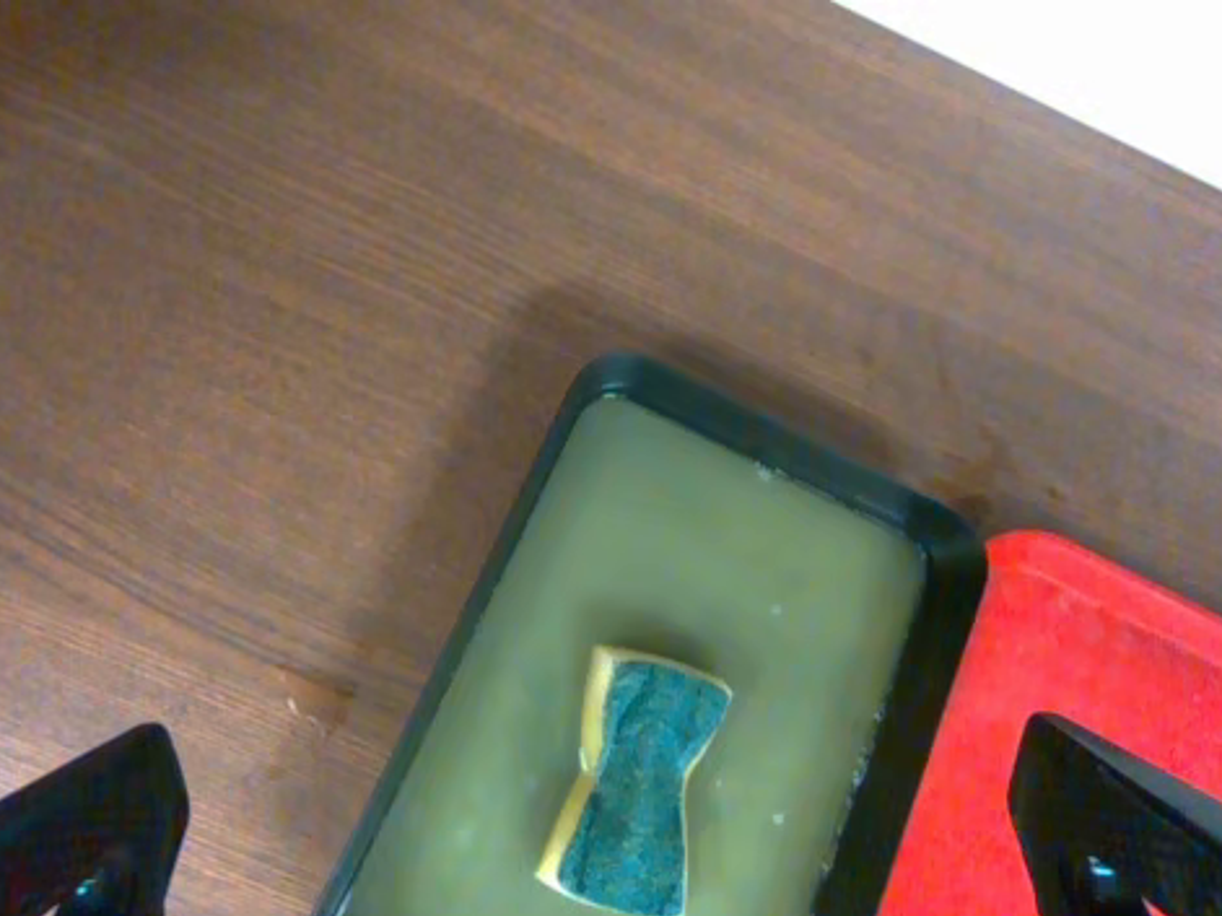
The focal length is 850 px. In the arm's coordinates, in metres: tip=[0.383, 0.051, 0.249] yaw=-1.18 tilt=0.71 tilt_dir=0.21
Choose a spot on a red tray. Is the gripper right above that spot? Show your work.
Red tray: at (1096, 650)
Going straight down, the gripper lands at: (501, 698)
Gap right in the image ≈ 0.273 m
Gap up in the image ≈ 0.022 m
Image right, in the arm's axes = (cos(yaw), sin(yaw)) = (cos(-1.18), sin(-1.18)) = (0.381, -0.925)
Image up, in the arm's axes = (-sin(yaw), cos(yaw)) = (0.925, 0.381)
Move = gap right · image right + gap up · image up = 0.273 · (0.381, -0.925) + 0.022 · (0.925, 0.381) = (0.124, -0.244) m
New position = tip + move = (0.383, 0.051) + (0.124, -0.244) = (0.507, -0.193) m
Distance to move = √(0.124² + (-0.244)²) = 0.274 m
Lined up (within 0.02 m)? 0.274 ≥ 0.02, so no
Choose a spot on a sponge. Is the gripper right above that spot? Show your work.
Sponge: at (657, 704)
Going straight down, the gripper lands at: (501, 698)
Gap right in the image ≈ 0.059 m
Gap up in the image ≈ -0.001 m
Image right, in the arm's axes = (cos(yaw), sin(yaw)) = (cos(-1.18), sin(-1.18)) = (0.381, -0.925)
Image up, in the arm's axes = (-sin(yaw), cos(yaw)) = (0.925, 0.381)
Move = gap right · image right + gap up · image up = 0.059 · (0.381, -0.925) + (-0.001) · (0.925, 0.381) = (0.022, -0.055) m
New position = tip + move = (0.383, 0.051) + (0.022, -0.055) = (0.405, -0.004) m
Distance to move = √(0.022² + (-0.055)²) = 0.059 m
Lined up (within 0.02 m)? 0.059 ≥ 0.02, so no
